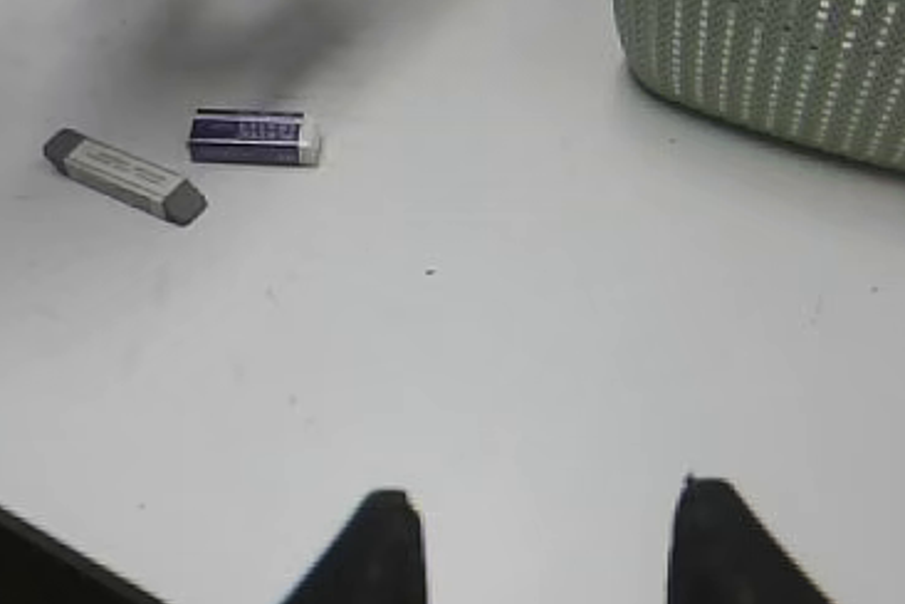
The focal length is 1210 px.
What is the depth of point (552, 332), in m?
0.430
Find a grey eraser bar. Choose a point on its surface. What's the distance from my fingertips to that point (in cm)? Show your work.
Where the fingertips would meet: pixel (555, 584), depth ≈ 12.1 cm
Grey eraser bar: pixel (134, 181), depth ≈ 45.5 cm
Forward = object depth − fingertip depth = 45.5 − 12.1 = 33.4 cm
Right of the fingertips ≈ -16.0 cm
Down from the fingertips ≈ -8.0 cm
Distance = √(forward² + right² + down²) = √(33.4² + (-16.0)² + (-8.0)²) = 37.9 cm
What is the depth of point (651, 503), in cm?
38.9
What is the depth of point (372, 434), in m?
0.401
